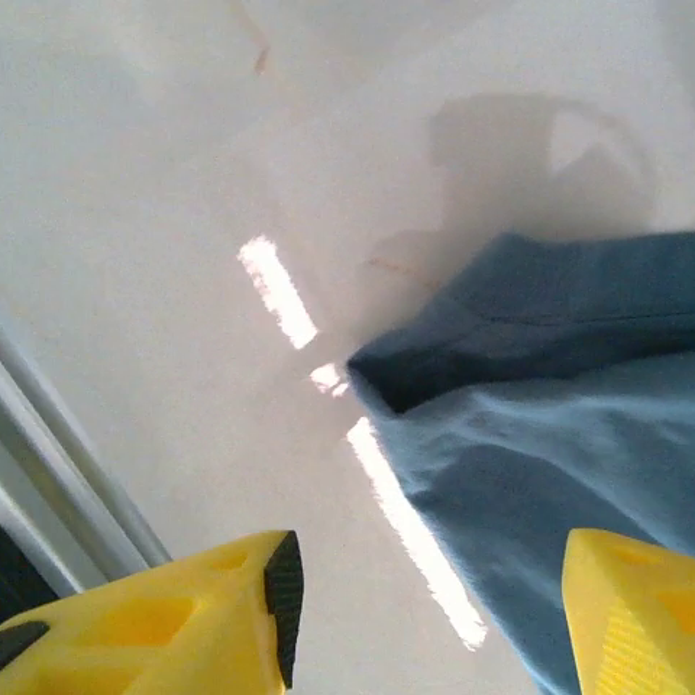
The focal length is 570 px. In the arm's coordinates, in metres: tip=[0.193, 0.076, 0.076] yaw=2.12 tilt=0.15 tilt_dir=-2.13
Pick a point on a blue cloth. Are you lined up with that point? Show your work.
Blue cloth: pixel (676, 390)
Going straight down, the gripper lands at: (445, 417)
Error right in the picture ~ 0.055 m
Error up in the picture ~ 0.010 m
Picture right, in the arm's axes = (cos(yaw), sin(yaw)) = (cos(2.12), sin(2.12)) = (-0.522, 0.853)
Picture up, in the arm's axes = (-sin(yaw), cos(yaw)) = (-0.853, -0.522)
Move = error right * picture right + error up * picture up = 0.055 * (-0.522, 0.853) + 0.010 * (-0.853, -0.522) = (-0.037, 0.042) m
Target = tip + move = (0.193, 0.076) + (-0.037, 0.042) = (0.156, 0.118) m
Length of the move = sqrt((-0.037)**2 + 0.042**2) = 0.056 m
Lined up (within 0.02 m)? 0.056 >= 0.02, so no
